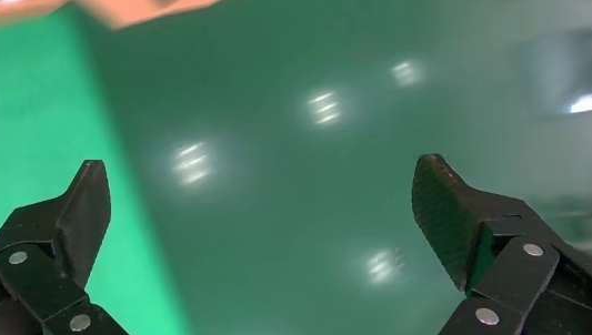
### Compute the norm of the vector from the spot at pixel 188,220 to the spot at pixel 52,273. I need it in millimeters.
444 mm.

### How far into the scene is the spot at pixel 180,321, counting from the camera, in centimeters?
50.4 cm.

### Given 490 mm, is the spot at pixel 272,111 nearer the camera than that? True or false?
False.

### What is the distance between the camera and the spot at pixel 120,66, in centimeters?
47.8 cm.

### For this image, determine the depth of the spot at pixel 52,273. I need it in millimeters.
89 mm.

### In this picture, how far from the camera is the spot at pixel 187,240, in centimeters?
52.3 cm.

